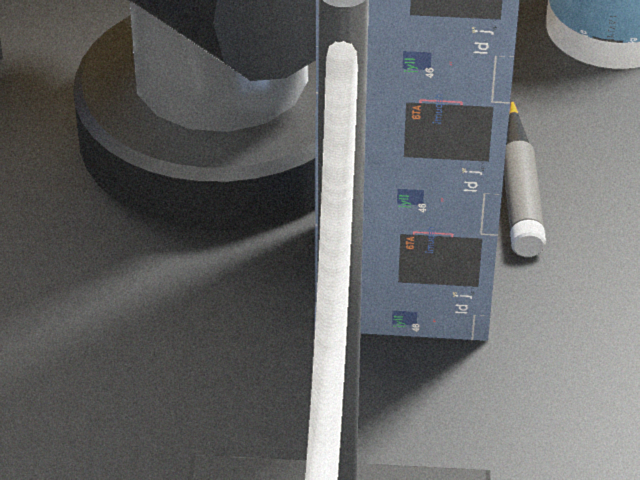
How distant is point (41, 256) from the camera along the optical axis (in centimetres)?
82.0

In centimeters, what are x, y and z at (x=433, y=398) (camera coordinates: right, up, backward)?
(4.4, -6.1, -76.4)

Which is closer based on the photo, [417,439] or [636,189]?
[417,439]

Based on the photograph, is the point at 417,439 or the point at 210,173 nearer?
the point at 417,439

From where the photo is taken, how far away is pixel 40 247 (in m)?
0.824

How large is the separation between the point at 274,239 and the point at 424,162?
0.123 m

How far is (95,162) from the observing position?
838mm

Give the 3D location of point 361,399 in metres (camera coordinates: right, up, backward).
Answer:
(0.016, -0.062, -0.764)

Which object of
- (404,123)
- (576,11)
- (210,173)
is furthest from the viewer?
(576,11)

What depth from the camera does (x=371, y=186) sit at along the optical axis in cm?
73.3

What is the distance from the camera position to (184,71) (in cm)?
80.5

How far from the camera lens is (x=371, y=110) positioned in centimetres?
70.8

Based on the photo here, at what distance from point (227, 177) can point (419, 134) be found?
121mm

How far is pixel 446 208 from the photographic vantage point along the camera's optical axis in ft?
2.421

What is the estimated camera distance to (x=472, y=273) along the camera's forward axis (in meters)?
0.760

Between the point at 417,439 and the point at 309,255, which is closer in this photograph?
the point at 417,439

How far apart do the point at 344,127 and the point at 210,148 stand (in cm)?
26.7

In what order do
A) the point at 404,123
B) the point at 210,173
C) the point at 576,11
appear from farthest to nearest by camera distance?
the point at 576,11
the point at 210,173
the point at 404,123

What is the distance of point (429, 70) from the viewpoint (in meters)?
0.693

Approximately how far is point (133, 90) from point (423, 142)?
176 mm

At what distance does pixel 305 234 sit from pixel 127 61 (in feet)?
0.366

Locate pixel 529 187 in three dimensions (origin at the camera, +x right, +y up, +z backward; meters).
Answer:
(0.088, 0.022, -0.832)

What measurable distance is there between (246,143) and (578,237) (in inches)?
5.71
